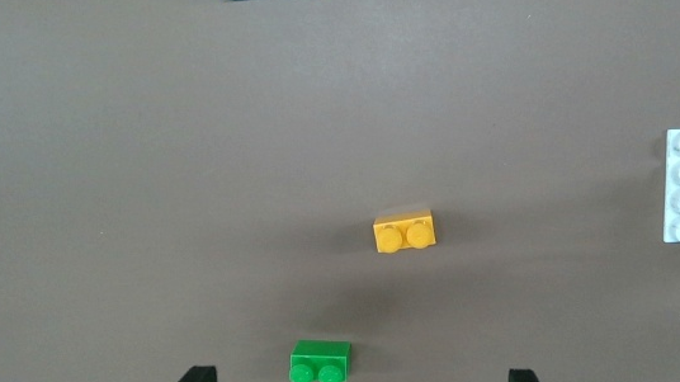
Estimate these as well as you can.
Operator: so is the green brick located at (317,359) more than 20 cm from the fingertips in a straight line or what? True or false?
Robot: true
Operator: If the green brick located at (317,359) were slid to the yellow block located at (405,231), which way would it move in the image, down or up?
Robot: up
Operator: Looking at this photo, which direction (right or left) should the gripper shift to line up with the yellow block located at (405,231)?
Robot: right
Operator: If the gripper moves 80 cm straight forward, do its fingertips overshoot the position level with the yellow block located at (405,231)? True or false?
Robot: true
